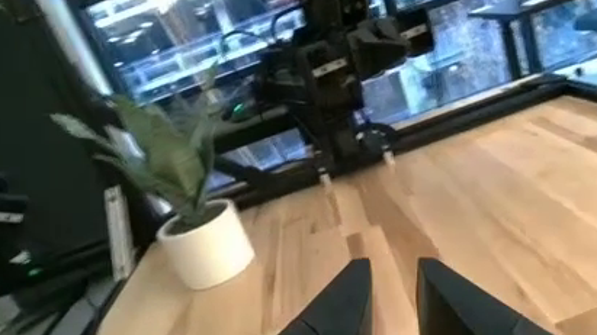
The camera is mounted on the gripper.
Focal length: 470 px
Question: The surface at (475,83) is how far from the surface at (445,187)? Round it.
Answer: 313 cm.

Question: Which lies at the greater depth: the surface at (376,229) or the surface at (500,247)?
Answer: The surface at (376,229).

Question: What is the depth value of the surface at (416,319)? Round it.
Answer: 37 cm.

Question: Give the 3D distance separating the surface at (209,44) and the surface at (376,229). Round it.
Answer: 325 cm.

